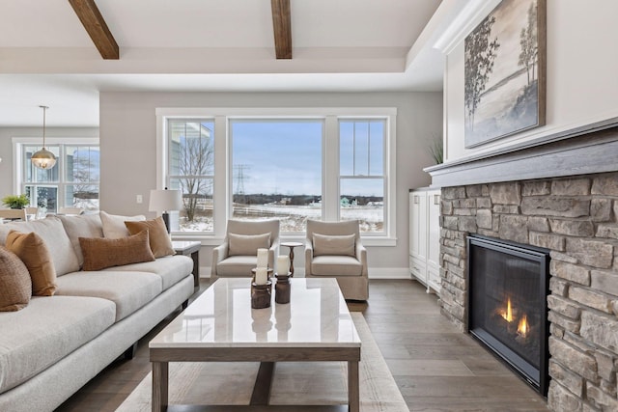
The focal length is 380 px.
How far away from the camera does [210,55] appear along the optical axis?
4.37 m

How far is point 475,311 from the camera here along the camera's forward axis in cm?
300

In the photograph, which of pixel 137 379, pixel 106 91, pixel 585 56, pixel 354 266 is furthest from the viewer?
pixel 106 91

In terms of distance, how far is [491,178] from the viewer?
100.0 inches

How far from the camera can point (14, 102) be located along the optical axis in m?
5.67

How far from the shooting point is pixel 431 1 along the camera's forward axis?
3.76 meters

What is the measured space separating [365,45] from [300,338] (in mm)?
3650

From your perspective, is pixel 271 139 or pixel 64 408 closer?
pixel 64 408

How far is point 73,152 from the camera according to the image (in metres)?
7.61

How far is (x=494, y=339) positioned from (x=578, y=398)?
94 centimetres

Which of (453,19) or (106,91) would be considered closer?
(453,19)

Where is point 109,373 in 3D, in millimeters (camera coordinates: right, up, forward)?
(-1243, -1047, 2338)

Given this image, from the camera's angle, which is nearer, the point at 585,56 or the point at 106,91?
the point at 585,56

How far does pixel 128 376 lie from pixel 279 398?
3.21 ft

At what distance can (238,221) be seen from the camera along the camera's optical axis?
183 inches

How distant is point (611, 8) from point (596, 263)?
3.65 feet

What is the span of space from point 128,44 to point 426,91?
149 inches

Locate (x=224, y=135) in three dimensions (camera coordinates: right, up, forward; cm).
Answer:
(-118, 99, 525)

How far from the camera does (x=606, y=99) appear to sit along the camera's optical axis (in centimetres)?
164

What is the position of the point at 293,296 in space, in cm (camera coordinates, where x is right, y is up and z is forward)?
(-10, -59, 245)

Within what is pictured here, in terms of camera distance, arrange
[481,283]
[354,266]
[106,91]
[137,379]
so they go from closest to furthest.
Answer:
[137,379] → [481,283] → [354,266] → [106,91]

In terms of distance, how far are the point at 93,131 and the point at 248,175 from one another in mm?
4169

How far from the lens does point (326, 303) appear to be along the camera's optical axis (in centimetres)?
230
